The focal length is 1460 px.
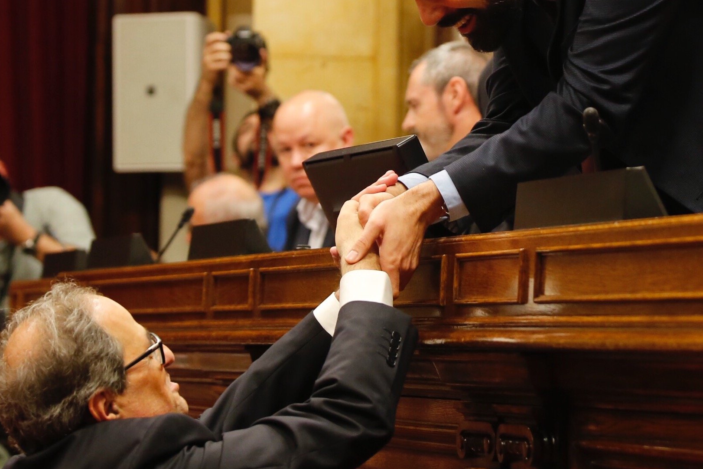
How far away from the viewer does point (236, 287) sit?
7.37 ft

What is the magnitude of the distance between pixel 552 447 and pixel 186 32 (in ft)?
14.7

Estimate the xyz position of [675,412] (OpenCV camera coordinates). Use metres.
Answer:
(0.34, 0.18, 1.53)

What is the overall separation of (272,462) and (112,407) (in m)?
0.26

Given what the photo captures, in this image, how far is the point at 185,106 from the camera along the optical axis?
19.5 feet

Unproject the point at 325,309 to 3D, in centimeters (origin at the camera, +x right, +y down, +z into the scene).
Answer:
(-3, 9, 185)

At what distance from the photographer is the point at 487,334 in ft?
5.38

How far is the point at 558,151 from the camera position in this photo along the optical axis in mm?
1842

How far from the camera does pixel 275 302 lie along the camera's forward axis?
7.02 feet

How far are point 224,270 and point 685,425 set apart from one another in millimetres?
946

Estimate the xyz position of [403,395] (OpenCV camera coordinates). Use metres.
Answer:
(0.07, 0.22, 2.06)

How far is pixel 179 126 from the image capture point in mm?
6004

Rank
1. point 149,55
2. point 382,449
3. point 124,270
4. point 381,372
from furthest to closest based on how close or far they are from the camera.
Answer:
1. point 149,55
2. point 124,270
3. point 382,449
4. point 381,372

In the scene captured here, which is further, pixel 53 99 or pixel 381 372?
pixel 53 99

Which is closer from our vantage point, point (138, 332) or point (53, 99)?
point (138, 332)

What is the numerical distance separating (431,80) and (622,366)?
1931 millimetres

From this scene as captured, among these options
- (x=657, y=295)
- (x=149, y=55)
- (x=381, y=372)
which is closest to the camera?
(x=657, y=295)

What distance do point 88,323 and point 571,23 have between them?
2.42ft

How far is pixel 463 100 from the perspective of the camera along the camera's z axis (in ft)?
11.1

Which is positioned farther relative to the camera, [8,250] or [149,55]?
[149,55]

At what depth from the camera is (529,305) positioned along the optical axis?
1586mm

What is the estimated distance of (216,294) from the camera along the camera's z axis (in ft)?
7.57

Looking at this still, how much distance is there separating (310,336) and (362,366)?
0.72ft
